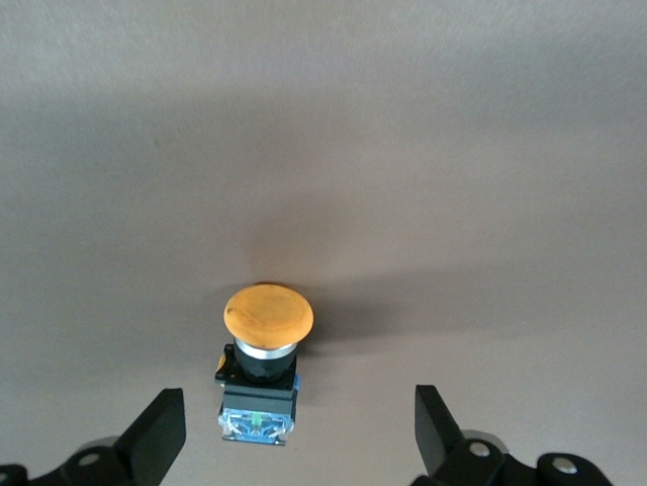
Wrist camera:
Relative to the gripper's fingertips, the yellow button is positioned 1 centimeter to the left, 3 centimeters up and 1 centimeter forward.
